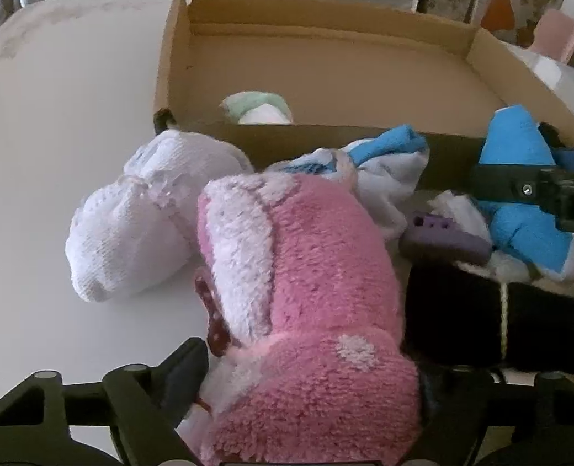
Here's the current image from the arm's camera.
Measured from the camera, the point at 89,340 is 160 millimeters away.
Depth comparison of the point at 132,359 and the point at 65,108: the farther is the point at 65,108.
Relative to the point at 278,155, the point at 538,5 is further back by 975 millimeters.
In terms of distance to the camera, between the point at 450,78 and the point at 8,369 the larger belongs to the point at 450,78.
